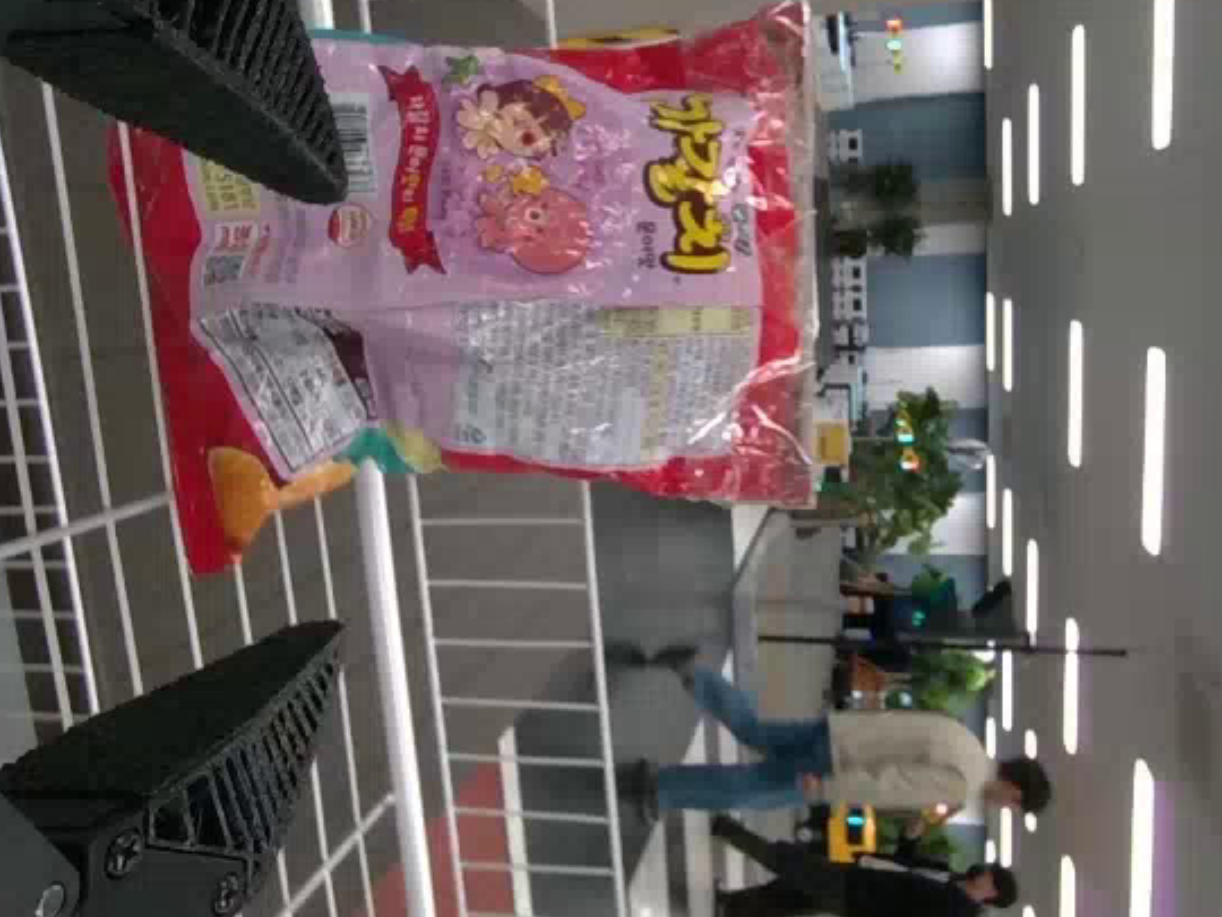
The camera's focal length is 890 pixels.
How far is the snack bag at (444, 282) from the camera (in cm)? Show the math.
Real span ~ 21.0 cm
Edge pixels: (155, 315), (812, 242)
Span in the image = sqrt((812 - 155)**2 + (315 - 242)**2) = 661 px
Distance = focal length * real span / span in the image = 890 * 21.0 / 661 = 28.3 cm
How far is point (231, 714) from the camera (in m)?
0.138
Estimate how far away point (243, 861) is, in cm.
13.4
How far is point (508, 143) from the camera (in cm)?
26.4
